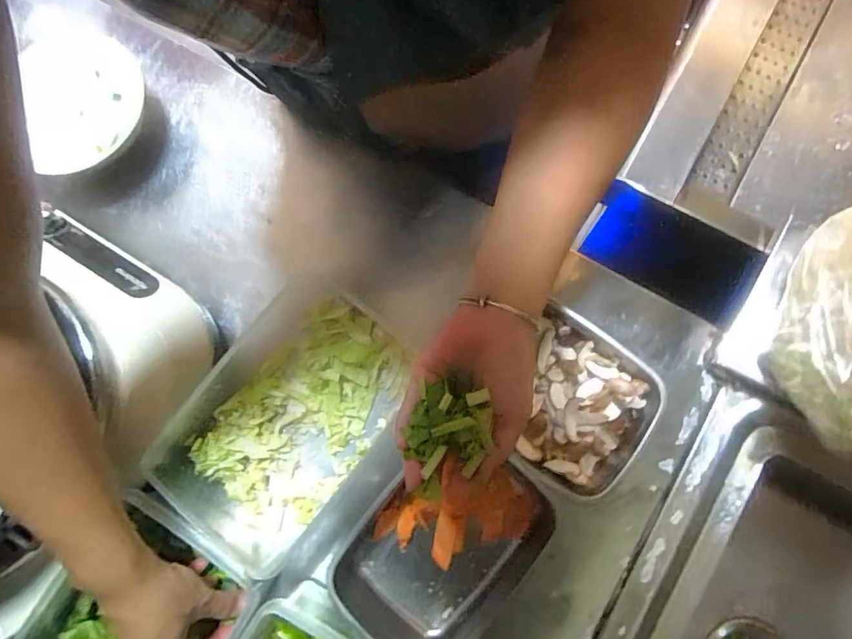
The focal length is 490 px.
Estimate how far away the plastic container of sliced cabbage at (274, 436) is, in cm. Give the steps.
Endpoints: (365, 309), (186, 542)
Actual size ≈ 26.8 cm
Apparent size = √((365 - 186)² + (542 - 309)²) = 294 px
Depth = focal length · actual size / apparent size = 490 · 26.8 / 294 = 44.7 cm
